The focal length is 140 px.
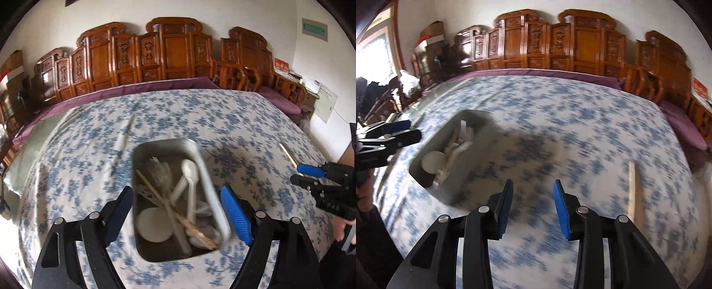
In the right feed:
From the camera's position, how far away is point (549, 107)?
0.379m

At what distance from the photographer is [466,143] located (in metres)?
0.262

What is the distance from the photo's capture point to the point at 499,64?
4.033ft

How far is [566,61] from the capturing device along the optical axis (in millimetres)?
1001

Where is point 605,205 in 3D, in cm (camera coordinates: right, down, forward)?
(11.4, 8.8, 18.2)

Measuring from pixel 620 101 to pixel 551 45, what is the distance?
954 mm

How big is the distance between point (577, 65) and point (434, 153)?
3.974 feet

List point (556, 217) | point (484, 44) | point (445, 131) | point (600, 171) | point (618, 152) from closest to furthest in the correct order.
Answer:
point (556, 217)
point (600, 171)
point (618, 152)
point (445, 131)
point (484, 44)

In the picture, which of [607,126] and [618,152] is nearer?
[618,152]

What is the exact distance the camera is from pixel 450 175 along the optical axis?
18.3 cm

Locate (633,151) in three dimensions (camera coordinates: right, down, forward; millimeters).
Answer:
(227, 2, 251)

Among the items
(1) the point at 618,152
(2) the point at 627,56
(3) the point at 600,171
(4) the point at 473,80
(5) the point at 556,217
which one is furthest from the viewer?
(2) the point at 627,56

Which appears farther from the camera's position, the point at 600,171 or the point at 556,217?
the point at 600,171

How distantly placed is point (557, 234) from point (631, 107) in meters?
0.478

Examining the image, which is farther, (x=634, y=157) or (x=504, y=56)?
(x=504, y=56)

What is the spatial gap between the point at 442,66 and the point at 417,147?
5.338 ft

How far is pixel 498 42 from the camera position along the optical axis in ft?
3.593

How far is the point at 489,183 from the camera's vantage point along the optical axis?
0.738 feet

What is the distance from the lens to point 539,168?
241 mm

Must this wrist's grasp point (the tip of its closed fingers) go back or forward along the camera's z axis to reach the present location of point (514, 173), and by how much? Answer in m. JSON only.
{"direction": "forward", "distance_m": 0.108}

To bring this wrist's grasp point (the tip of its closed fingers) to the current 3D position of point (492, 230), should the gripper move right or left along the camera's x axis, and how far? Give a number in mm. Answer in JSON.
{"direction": "left", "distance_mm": 22}

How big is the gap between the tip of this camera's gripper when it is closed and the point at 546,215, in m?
0.082

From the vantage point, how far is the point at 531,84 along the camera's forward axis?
52.2 centimetres

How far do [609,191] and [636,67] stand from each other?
0.768 metres

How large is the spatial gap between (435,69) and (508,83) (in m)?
1.551

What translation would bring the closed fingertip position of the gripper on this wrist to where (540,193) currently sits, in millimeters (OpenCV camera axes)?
(11, 31, 79)

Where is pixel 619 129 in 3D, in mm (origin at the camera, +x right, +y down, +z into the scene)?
(225, -55, 305)
